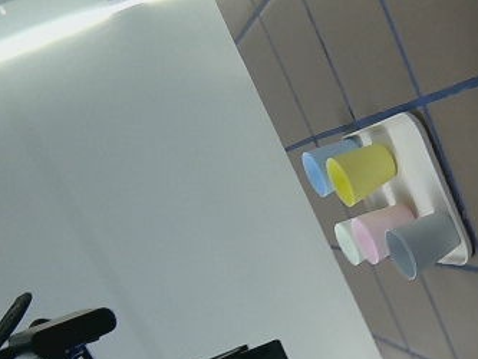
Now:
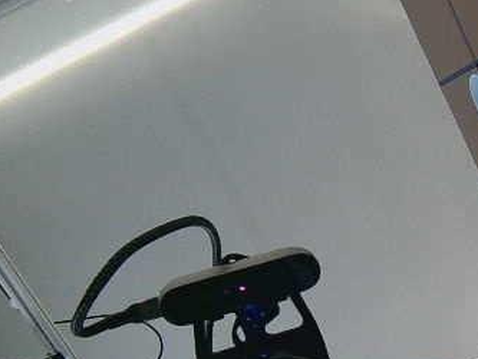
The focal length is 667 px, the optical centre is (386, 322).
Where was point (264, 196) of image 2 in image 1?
[118, 240]
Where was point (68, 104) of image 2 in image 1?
out of view
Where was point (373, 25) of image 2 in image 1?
[231, 83]
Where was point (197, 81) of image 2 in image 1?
[50, 125]
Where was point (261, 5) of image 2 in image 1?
[119, 57]
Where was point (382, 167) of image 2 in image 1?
[238, 216]
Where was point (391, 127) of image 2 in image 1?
[247, 179]
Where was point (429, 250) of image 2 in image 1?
[284, 296]
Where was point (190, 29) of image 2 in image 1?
[43, 74]
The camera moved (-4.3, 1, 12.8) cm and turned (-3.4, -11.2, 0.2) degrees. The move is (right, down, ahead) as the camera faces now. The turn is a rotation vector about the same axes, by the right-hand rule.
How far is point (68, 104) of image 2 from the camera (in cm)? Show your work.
Same point in image 1: out of view, so can't triangulate
Estimated depth ≈ 203.8 cm
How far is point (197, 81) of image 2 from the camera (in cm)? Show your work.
Same point in image 1: (50, 125)
Lens distortion: small
Corrected for the turn = (50, 125) rotated by (3.4, 11.2, -0.2) degrees = (195, 98)
Disparity in y = 98 - 81 = 17 px
Pixels from centre = 98 - 322 = -224 px
Depth = (focal length × move down - pixels from centre × move ahead) / disparity = (667 × 1 - (-224) × 12.8) / 17 = (667 - (-2867.2)) / 17 = 3534.2 / 17 = 207.9 cm
